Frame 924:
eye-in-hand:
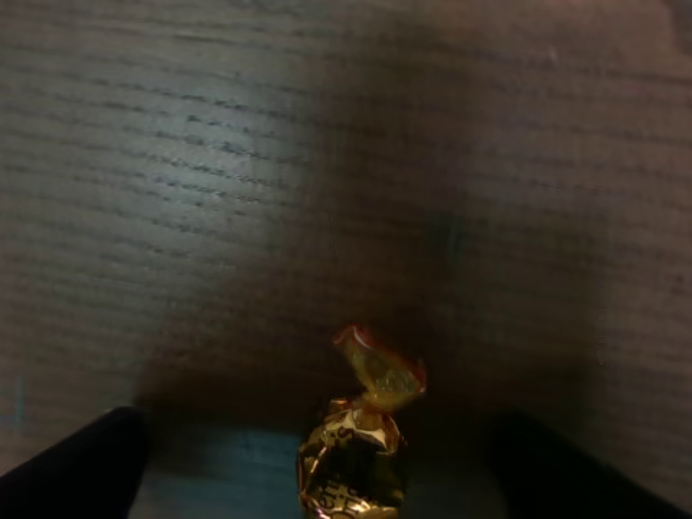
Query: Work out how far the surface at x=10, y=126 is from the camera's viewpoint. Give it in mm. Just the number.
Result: 87
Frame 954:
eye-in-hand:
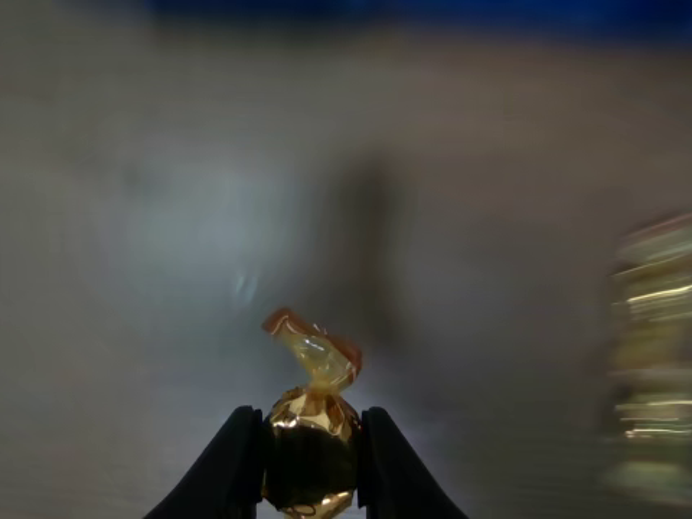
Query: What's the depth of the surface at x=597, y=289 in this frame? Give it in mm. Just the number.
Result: 189
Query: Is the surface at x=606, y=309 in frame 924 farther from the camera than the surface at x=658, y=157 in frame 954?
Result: Nope
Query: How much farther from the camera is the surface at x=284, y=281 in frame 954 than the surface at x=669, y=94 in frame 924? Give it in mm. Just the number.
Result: 98
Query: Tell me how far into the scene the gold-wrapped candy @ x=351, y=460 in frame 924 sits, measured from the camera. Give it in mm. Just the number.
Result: 83
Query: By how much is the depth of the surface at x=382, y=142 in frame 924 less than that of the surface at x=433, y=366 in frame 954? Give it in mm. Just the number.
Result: 101
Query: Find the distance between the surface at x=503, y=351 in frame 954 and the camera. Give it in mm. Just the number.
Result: 189
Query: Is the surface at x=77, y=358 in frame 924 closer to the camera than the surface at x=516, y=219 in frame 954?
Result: Yep
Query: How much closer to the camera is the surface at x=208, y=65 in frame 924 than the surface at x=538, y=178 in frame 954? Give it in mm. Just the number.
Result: 102
